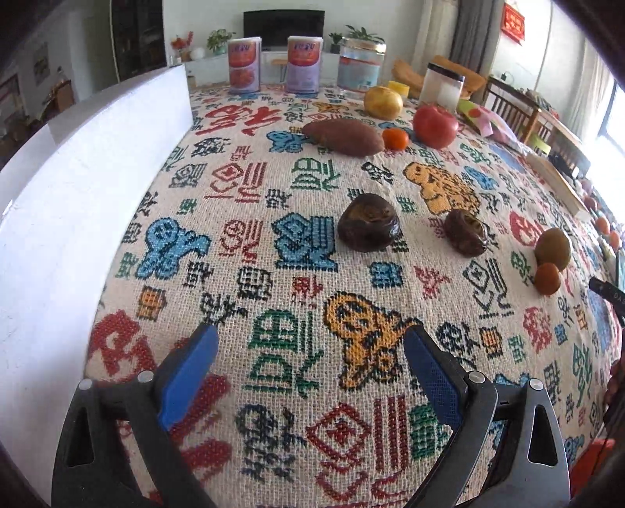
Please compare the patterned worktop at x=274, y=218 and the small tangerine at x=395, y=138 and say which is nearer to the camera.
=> the patterned worktop
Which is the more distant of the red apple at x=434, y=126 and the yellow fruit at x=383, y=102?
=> the yellow fruit
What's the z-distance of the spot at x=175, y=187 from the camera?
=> about 196 millimeters
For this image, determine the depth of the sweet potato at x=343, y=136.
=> about 223 millimeters
